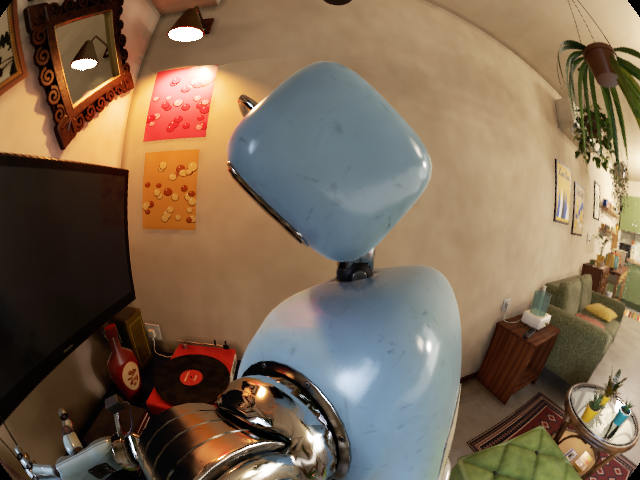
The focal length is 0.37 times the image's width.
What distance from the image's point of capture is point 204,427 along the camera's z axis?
9.4 centimetres

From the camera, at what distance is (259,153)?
12.1 cm

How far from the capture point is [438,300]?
0.570 feet

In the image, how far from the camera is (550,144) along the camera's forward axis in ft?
3.67

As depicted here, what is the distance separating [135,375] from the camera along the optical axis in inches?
21.44

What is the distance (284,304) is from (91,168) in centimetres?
73.8

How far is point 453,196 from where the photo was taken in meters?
1.01

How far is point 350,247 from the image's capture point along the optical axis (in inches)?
5.59

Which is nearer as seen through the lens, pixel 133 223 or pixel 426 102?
pixel 133 223

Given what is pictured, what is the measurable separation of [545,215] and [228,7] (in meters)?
2.40

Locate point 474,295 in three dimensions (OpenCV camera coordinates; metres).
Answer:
(0.900, 0.323, 1.140)

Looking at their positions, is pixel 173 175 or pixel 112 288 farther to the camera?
pixel 173 175

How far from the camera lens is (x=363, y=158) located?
127 mm

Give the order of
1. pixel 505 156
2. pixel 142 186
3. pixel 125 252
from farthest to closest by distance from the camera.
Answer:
pixel 505 156, pixel 142 186, pixel 125 252

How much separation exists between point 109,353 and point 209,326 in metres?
0.49

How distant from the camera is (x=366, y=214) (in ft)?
0.44

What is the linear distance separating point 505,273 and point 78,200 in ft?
6.70

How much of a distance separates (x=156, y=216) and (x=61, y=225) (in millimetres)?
463

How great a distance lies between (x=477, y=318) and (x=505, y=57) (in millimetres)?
1855

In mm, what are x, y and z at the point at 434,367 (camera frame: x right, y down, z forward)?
(73, 81, 122)

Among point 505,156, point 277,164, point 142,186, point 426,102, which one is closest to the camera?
point 277,164

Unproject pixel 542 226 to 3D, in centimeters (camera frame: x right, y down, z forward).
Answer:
(166.8, -10.1, 120.0)

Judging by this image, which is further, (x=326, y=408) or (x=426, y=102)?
(x=426, y=102)
